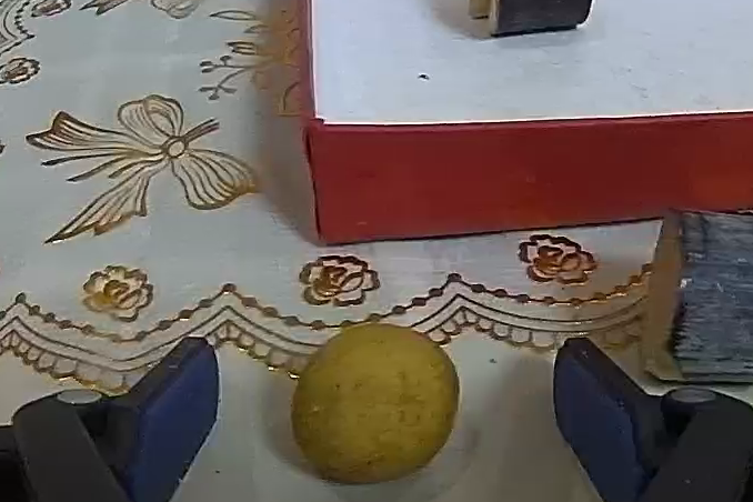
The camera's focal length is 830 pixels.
Estimate the round yellow fruit at (378,397)'s real width, not how big it looks in the image. Report lengths in m.
=> That'd be about 0.030 m.
